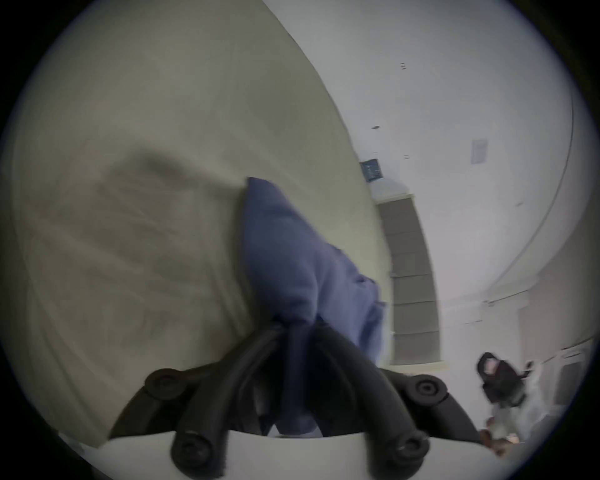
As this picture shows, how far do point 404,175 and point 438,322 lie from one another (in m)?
1.020

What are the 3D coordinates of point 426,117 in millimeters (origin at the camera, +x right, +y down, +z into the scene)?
(765, -746, 718)

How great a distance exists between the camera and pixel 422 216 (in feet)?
4.620

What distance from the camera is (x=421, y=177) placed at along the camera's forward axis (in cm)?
109.1

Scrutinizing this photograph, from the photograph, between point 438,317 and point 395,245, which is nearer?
point 438,317

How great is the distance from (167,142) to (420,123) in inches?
49.63

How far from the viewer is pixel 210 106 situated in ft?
0.318

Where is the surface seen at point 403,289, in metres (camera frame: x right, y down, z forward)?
(0.577, 0.274, 0.861)

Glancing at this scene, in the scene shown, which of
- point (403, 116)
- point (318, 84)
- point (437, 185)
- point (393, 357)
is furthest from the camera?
point (437, 185)

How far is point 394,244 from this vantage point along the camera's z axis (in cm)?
104.0

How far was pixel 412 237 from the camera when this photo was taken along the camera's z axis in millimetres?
1013

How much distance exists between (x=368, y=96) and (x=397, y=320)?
4.048ft

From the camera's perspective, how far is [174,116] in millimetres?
72

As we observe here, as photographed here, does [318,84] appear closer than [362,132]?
Yes

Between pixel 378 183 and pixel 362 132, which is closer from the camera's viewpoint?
pixel 362 132

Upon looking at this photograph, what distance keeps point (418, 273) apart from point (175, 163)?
1120 millimetres

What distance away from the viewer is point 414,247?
97.3cm

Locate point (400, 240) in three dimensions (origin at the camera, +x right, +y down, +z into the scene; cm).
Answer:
(65.1, 0.1, 103.7)

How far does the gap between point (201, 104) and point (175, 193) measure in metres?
0.075

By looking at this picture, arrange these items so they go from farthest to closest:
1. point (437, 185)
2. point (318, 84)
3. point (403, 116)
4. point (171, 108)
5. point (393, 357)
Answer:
point (437, 185), point (403, 116), point (393, 357), point (318, 84), point (171, 108)

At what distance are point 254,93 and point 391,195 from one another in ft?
4.651

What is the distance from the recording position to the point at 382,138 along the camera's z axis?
934 millimetres

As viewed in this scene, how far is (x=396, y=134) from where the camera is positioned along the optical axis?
34.65 inches
